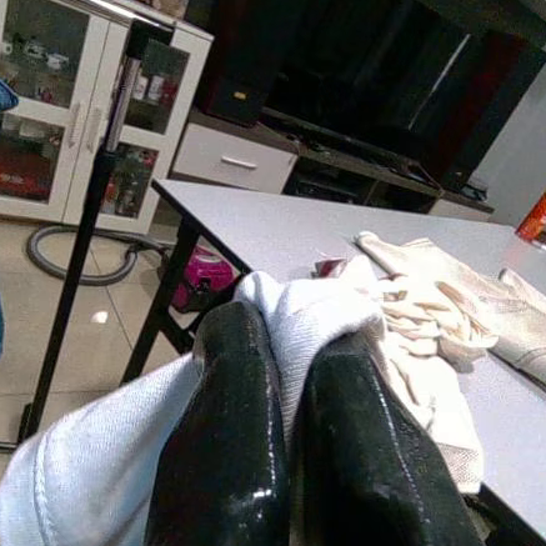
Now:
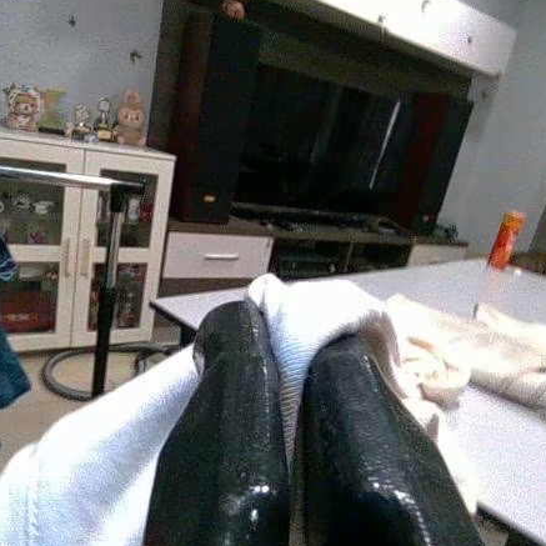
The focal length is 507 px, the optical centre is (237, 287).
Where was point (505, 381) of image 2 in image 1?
[527, 355]
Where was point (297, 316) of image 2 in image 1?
moved
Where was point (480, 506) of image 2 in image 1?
[483, 489]
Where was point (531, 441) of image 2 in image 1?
[543, 426]
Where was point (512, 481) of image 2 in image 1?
[519, 465]
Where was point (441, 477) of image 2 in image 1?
on the gripper
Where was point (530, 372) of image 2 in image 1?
out of view
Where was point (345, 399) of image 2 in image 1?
on the gripper
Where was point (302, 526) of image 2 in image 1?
on the gripper
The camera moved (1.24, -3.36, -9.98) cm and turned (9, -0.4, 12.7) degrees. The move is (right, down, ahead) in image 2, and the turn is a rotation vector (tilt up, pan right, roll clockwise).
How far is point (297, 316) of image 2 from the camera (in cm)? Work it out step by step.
Match in image 1: it moved, so can't triangulate
Depth ~ 8.3 cm
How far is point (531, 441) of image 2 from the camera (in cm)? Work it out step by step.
Match in image 1: (543, 426)
Lens distortion: small
Without the rotation = (543, 426) rotated by (-9, 0.4, -12.7) degrees = (596, 439)
Disparity in x = 596 - 531 = 65 px
Pixels from centre = 596 - 237 = 359 px
Depth = (focal length * move right - pixels from centre * move ahead) / disparity = (507 * 1.24 - 359 * (-9.98)) / 65 = (628.68 - (-3582.82)) / 65 = 4211.5 / 65 = 64.8 cm
